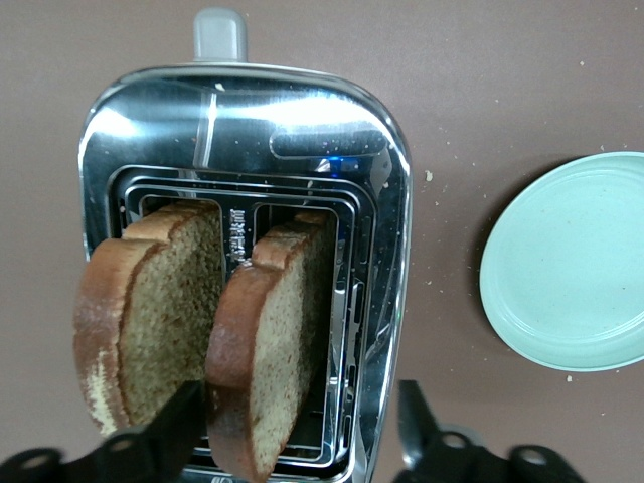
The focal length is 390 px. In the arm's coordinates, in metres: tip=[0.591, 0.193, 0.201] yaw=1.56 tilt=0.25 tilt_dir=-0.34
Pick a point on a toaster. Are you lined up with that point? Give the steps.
Toaster: at (265, 141)
Going straight down, the gripper lands at: (308, 353)
Error right in the picture ≈ -0.014 m
Error up in the picture ≈ 0.102 m
Picture right, in the arm's axes = (cos(yaw), sin(yaw)) = (cos(1.56), sin(1.56)) = (0.011, 1.000)
Picture up, in the arm's axes = (-sin(yaw), cos(yaw)) = (-1.000, 0.011)
Move = error right * picture right + error up * picture up = -0.014 * (0.011, 1.000) + 0.102 * (-1.000, 0.011) = (-0.102, -0.013) m
Goal = tip + move = (0.591, 0.193) + (-0.102, -0.013) = (0.489, 0.180) m
Length of the move = sqrt((-0.102)^2 + (-0.013)^2) = 0.103 m
Lined up (within 0.02 m)? 0.103 >= 0.02, so no
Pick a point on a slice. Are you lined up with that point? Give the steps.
Slice: at (151, 284)
Going straight down, the gripper lands at: (308, 353)
Error right in the picture ≈ -0.059 m
Error up in the picture ≈ 0.049 m
Picture right, in the arm's axes = (cos(yaw), sin(yaw)) = (cos(1.56), sin(1.56)) = (0.011, 1.000)
Picture up, in the arm's axes = (-sin(yaw), cos(yaw)) = (-1.000, 0.011)
Move = error right * picture right + error up * picture up = -0.059 * (0.011, 1.000) + 0.049 * (-1.000, 0.011) = (-0.050, -0.058) m
Goal = tip + move = (0.591, 0.193) + (-0.050, -0.058) = (0.541, 0.135) m
Length of the move = sqrt((-0.050)^2 + (-0.058)^2) = 0.077 m
Lined up (within 0.02 m)? 0.077 >= 0.02, so no
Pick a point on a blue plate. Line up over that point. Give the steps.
Blue plate: at (561, 266)
Going straight down, the gripper lands at: (308, 353)
Error right in the picture ≈ 0.206 m
Error up in the picture ≈ -0.022 m (measured parallel to the ground, though from here the point appears above the landing spot)
Picture right, in the arm's axes = (cos(yaw), sin(yaw)) = (cos(1.56), sin(1.56)) = (0.011, 1.000)
Picture up, in the arm's axes = (-sin(yaw), cos(yaw)) = (-1.000, 0.011)
Move = error right * picture right + error up * picture up = 0.206 * (0.011, 1.000) + (-0.022) * (-1.000, 0.011) = (0.024, 0.206) m
Goal = tip + move = (0.591, 0.193) + (0.024, 0.206) = (0.615, 0.399) m
Length of the move = sqrt(0.024^2 + 0.206^2) = 0.207 m
Lined up before the move (within 0.02 m)? 0.207 >= 0.02, so no
